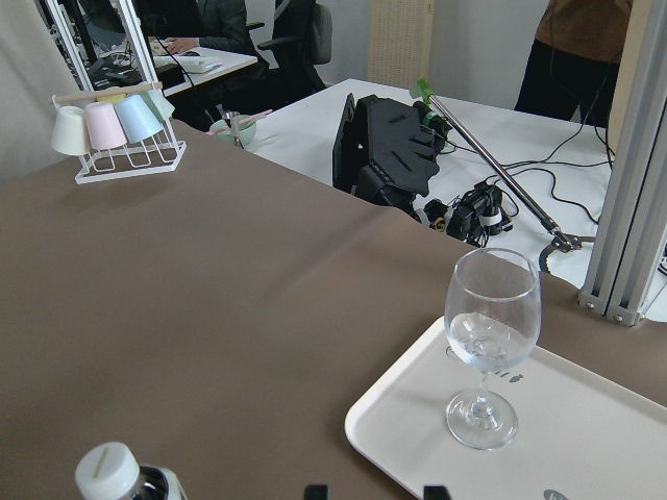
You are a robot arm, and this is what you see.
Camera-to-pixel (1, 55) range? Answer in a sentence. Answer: Looking through the camera, pixel (1, 55) is about 1.50 metres away.
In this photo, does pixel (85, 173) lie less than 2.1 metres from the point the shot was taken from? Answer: yes
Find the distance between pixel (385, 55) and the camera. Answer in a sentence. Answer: From the look of it, pixel (385, 55) is 2.75 metres from the camera.
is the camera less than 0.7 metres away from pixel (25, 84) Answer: no
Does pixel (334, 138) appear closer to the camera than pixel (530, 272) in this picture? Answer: no
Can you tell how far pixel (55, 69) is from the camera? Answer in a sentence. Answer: Seen from the camera, pixel (55, 69) lies at a depth of 1.62 metres.
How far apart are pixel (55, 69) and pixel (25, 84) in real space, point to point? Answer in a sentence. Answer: The distance separating pixel (55, 69) and pixel (25, 84) is roughly 0.11 metres.
